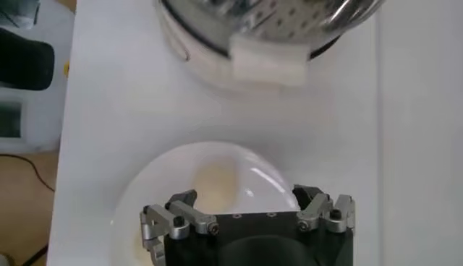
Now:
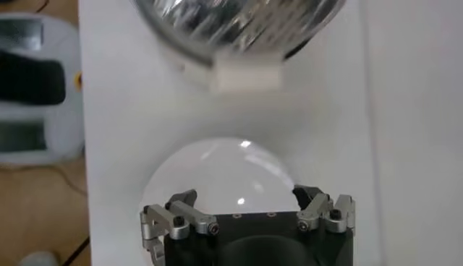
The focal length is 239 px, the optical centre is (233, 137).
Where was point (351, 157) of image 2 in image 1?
[354, 180]
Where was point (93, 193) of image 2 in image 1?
[62, 189]
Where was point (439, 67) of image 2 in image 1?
[447, 98]
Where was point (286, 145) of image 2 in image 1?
[288, 159]
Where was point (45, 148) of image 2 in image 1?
[18, 136]
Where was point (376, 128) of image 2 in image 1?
[382, 152]
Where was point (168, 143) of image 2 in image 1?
[159, 142]
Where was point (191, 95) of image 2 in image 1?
[191, 91]
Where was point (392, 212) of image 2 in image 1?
[393, 244]
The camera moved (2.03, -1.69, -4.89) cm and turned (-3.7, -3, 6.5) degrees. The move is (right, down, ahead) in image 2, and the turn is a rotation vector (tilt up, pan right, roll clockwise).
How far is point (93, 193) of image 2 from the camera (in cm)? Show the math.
Match in image 1: (62, 189)
Lens distortion: small
Without the rotation = (62, 189) rotated by (3.7, 3, -6.5) degrees = (88, 189)
Disparity in x = 88 - 93 = -5 px, too small to triangulate
Depth ≈ 43.3 cm
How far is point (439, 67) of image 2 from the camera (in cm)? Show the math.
Match in image 1: (447, 98)
Lens distortion: small
Without the rotation = (447, 98) rotated by (3.7, 3, -6.5) degrees = (467, 53)
Disparity in x = 467 - 439 = 28 px
Pixels from centre = 467 - 233 = 234 px
Depth = (focal length * move right - pixels from centre * move ahead) / disparity = (239 * 2.03 - 234 * (-4.89)) / 28 = (485.17 - (-1144.26)) / 28 = 1629.43 / 28 = 58.2 cm
